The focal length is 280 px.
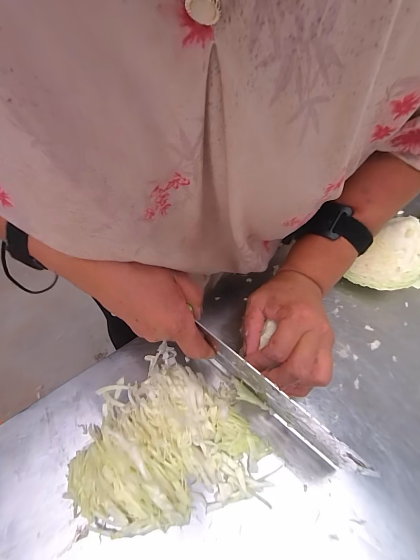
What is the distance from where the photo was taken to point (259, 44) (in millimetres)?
121

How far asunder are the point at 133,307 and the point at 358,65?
0.203m

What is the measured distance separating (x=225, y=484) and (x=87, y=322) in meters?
1.046

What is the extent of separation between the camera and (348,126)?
15.8cm

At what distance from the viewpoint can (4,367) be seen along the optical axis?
107.1cm

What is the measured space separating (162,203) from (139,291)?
0.071 metres

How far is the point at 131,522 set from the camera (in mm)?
225

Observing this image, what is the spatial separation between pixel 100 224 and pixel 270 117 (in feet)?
0.388

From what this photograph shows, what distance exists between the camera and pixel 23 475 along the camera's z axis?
253 mm

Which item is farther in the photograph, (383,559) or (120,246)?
(383,559)

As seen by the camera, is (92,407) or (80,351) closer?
(92,407)

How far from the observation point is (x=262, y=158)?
162 mm

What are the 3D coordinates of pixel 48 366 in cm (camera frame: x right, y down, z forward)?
(-61.9, 33.2, 107.0)

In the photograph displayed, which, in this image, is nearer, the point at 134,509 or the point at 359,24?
the point at 359,24

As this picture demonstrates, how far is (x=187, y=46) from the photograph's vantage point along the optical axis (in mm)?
122

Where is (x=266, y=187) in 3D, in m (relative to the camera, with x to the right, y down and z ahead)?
(0.037, -0.059, 0.180)

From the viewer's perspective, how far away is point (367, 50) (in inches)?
5.07

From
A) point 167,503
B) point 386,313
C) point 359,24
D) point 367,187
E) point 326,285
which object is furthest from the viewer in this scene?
point 386,313

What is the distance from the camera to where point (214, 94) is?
0.139 m

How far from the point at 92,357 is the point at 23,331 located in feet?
1.023

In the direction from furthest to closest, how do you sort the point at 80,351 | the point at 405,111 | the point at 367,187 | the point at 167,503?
the point at 80,351
the point at 367,187
the point at 167,503
the point at 405,111

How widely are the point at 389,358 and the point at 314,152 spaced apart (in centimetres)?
27.6

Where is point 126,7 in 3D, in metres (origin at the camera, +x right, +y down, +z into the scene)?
(-0.033, -0.107, 0.109)
